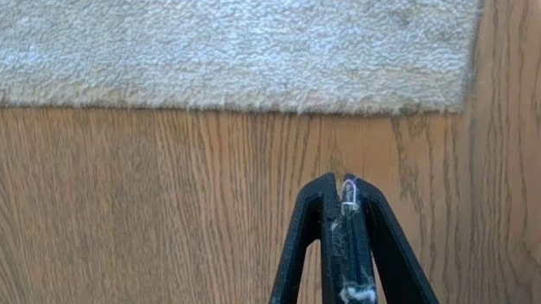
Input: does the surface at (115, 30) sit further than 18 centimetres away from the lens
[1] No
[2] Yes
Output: [2]
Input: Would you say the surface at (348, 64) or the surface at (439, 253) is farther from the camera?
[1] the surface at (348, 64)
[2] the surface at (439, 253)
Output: [2]
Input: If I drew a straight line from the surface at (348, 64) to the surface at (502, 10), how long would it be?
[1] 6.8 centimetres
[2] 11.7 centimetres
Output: [2]
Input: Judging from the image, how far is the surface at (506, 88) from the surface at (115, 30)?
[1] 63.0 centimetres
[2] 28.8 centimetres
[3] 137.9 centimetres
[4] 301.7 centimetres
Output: [2]
